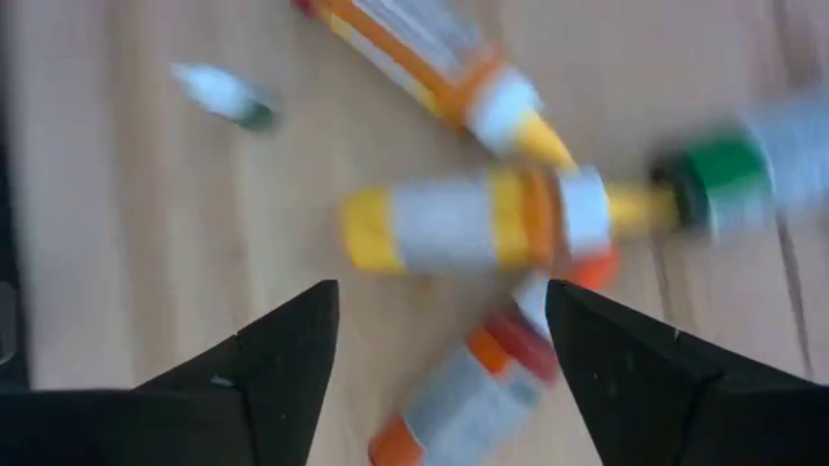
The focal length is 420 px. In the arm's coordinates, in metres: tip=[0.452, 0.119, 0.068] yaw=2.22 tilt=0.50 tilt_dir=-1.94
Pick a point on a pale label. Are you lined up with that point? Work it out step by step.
Pale label: at (473, 224)
Going straight down, the gripper lands at: (486, 288)
Error right in the picture ~ 0.000 m
Error up in the picture ~ 0.024 m
Picture right, in the arm's axes = (cos(yaw), sin(yaw)) = (cos(2.22), sin(2.22)) = (-0.605, 0.797)
Picture up, in the arm's axes = (-sin(yaw), cos(yaw)) = (-0.797, -0.605)
Move = error right * picture right + error up * picture up = 0.000 * (-0.605, 0.797) + 0.024 * (-0.797, -0.605) = (-0.019, -0.015) m
New position = tip + move = (0.452, 0.119) + (-0.019, -0.015) = (0.433, 0.104) m
Length of the move = sqrt((-0.019)**2 + (-0.015)**2) = 0.024 m
Lined up (within 0.02 m)? 0.024 >= 0.02, so no
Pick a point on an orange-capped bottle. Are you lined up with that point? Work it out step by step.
Orange-capped bottle: at (428, 58)
Going straight down, the gripper lands at: (486, 288)
Error right in the picture ~ -0.016 m
Error up in the picture ~ 0.082 m
Picture right, in the arm's axes = (cos(yaw), sin(yaw)) = (cos(2.22), sin(2.22)) = (-0.605, 0.797)
Picture up, in the arm's axes = (-sin(yaw), cos(yaw)) = (-0.797, -0.605)
Move = error right * picture right + error up * picture up = -0.016 * (-0.605, 0.797) + 0.082 * (-0.797, -0.605) = (-0.056, -0.062) m
New position = tip + move = (0.452, 0.119) + (-0.056, -0.062) = (0.396, 0.057) m
Length of the move = sqrt((-0.056)**2 + (-0.062)**2) = 0.084 m
Lined up (within 0.02 m)? 0.084 >= 0.02, so no
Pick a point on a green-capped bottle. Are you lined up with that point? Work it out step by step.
Green-capped bottle: at (738, 170)
Going straight down, the gripper lands at: (486, 288)
Error right in the picture ~ 0.080 m
Error up in the picture ~ 0.040 m
Picture right, in the arm's axes = (cos(yaw), sin(yaw)) = (cos(2.22), sin(2.22)) = (-0.605, 0.797)
Picture up, in the arm's axes = (-sin(yaw), cos(yaw)) = (-0.797, -0.605)
Move = error right * picture right + error up * picture up = 0.080 * (-0.605, 0.797) + 0.040 * (-0.797, -0.605) = (-0.080, 0.040) m
New position = tip + move = (0.452, 0.119) + (-0.080, 0.040) = (0.372, 0.159) m
Length of the move = sqrt((-0.080)**2 + 0.040**2) = 0.089 m
Lined up (within 0.02 m)? 0.089 >= 0.02, so no
